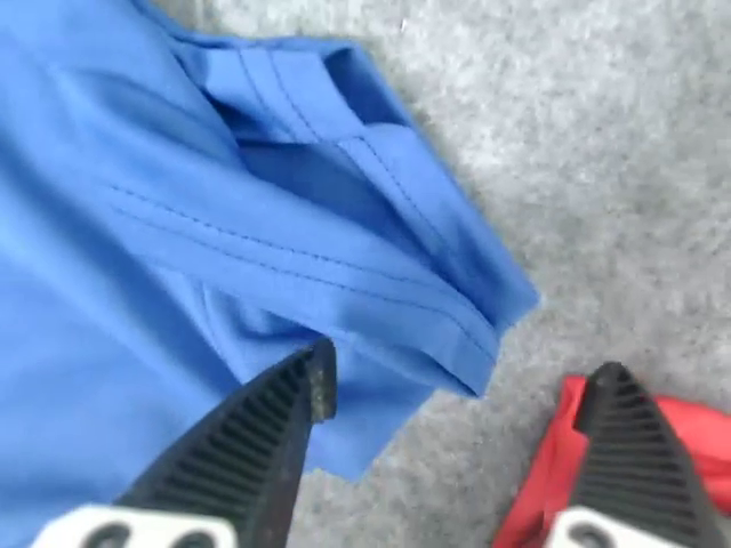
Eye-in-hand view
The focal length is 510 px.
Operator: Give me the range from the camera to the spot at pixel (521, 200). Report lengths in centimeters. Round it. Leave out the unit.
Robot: 15
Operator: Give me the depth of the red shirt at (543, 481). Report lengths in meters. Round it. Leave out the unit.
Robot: 0.18
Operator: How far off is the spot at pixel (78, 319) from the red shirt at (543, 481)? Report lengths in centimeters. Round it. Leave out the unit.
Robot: 16
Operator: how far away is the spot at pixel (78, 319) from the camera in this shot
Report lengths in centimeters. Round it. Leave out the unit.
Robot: 15
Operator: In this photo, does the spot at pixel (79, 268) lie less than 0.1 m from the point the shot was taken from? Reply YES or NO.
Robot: NO.
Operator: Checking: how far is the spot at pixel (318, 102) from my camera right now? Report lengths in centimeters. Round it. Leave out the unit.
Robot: 12
